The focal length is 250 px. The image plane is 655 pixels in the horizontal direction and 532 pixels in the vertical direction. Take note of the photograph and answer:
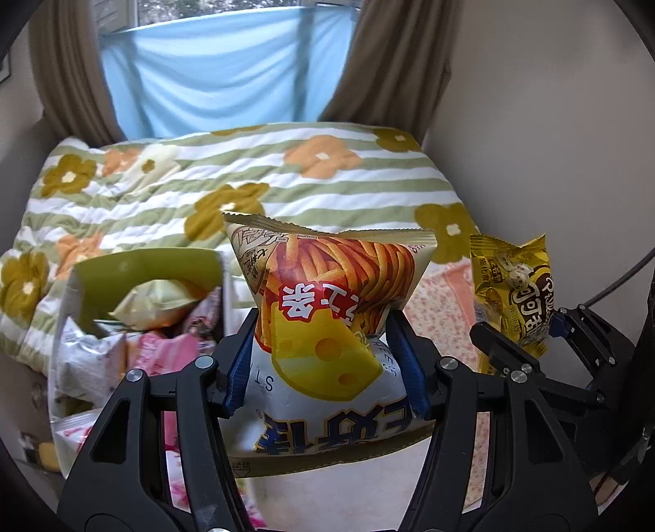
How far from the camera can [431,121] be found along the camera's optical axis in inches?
43.29

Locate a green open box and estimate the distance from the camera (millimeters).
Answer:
[135, 311], 234 millimeters

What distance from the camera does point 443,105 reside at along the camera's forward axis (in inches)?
38.70

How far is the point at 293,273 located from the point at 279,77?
134.0cm

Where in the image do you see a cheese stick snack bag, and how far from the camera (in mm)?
(327,327), 72 mm

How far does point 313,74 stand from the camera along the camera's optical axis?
107.9 cm

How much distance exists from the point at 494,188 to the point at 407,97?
64.6cm

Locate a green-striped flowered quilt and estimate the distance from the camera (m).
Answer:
(245, 184), 0.779 m

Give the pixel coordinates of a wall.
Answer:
[552,142]

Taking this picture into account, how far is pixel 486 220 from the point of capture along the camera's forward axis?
34.03 inches

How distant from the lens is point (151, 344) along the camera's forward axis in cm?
19.0

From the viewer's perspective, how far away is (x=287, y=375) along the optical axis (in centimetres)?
6.8

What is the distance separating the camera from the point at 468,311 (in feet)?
1.258

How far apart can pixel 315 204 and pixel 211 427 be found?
2.373 feet

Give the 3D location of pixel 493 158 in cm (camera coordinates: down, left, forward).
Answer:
(-36.3, -64.2, 77.8)

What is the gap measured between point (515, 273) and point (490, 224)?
2.956 ft

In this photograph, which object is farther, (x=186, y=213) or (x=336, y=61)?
(x=336, y=61)

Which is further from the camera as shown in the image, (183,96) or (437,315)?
(183,96)

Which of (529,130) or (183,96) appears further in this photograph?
(183,96)

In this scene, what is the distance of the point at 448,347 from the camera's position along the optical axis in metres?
0.344

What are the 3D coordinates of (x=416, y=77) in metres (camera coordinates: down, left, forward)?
(-0.851, -0.431, 0.961)
